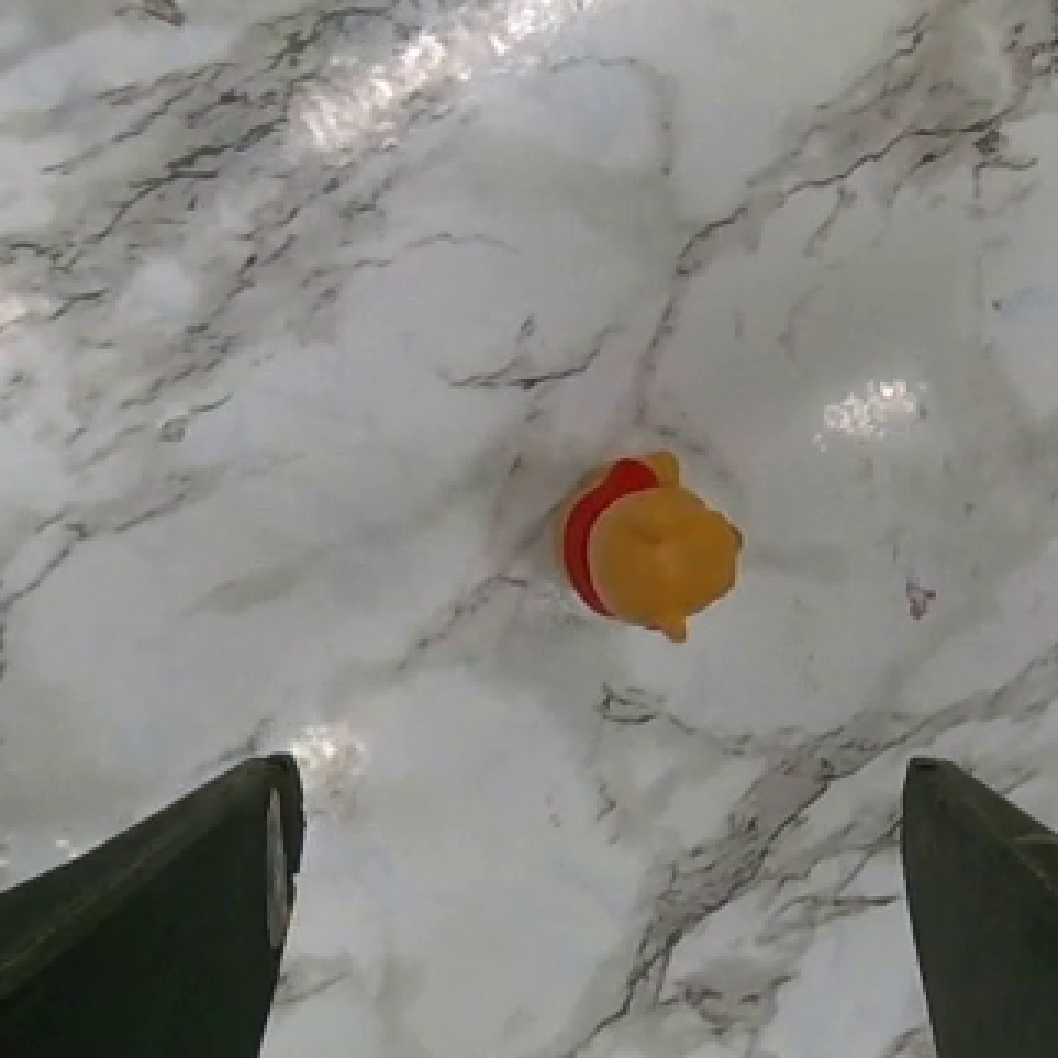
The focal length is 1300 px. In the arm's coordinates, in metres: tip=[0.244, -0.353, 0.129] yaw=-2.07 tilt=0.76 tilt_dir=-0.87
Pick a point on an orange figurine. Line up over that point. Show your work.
Orange figurine: pixel (647, 548)
Going straight down, the gripper lands at: (437, 634)
Offset right in the picture ≈ 0.028 m
Offset up in the picture ≈ 0.021 m
Picture right, in the arm's axes = (cos(yaw), sin(yaw)) = (cos(-2.07), sin(-2.07)) = (-0.479, -0.878)
Picture up, in the arm's axes = (-sin(yaw), cos(yaw)) = (0.878, -0.479)
Move = offset right × picture right + offset up × picture up = 0.028 × (-0.479, -0.878) + 0.021 × (0.878, -0.479) = (0.005, -0.035) m
Goal = tip + move = (0.244, -0.353) + (0.005, -0.035) = (0.249, -0.388) m
Distance to move = √(0.005² + (-0.035)²) = 0.035 m
Lined up to begin with (within 0.02 m)? 0.035 ≥ 0.02, so no
